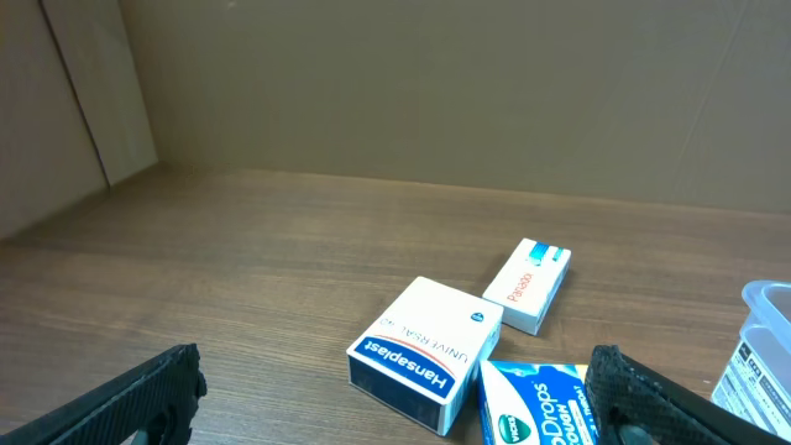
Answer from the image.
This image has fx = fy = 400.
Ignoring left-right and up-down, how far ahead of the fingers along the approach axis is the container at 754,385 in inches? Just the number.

3.7

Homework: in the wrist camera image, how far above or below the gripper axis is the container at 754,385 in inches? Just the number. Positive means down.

4.4

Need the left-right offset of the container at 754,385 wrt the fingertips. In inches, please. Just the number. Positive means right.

8.1

